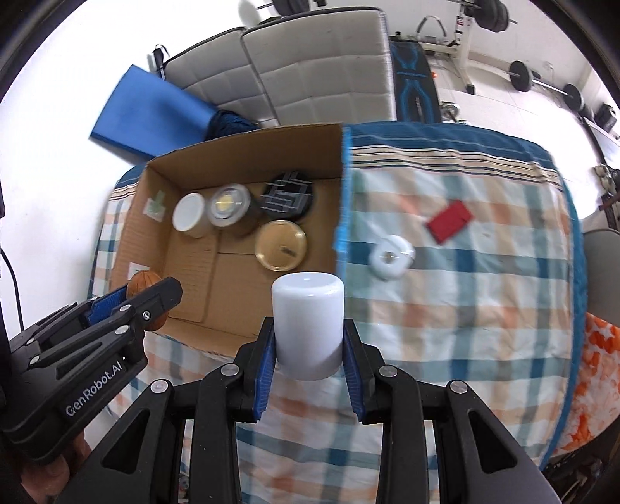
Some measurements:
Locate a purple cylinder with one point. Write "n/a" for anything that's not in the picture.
n/a
Compute the depth of the red flat box in camera coordinates. [centimeters] A rough figure will do. Say it as you would aloud. Write "n/a" for anything that's not in the picture.
Twenty-six centimetres
how far away is pixel (411, 180) from the checked cloth at (484, 310)
[centimeters] A rough figure will do. Say it as you would aloud. Write "n/a" for anything that's not in the picture.
Twenty centimetres
Check which of pixel (467, 248) and the white cylinder at (308, 324) is farther from the camera. Write "n/a" for anything that's not in the picture.
Pixel (467, 248)
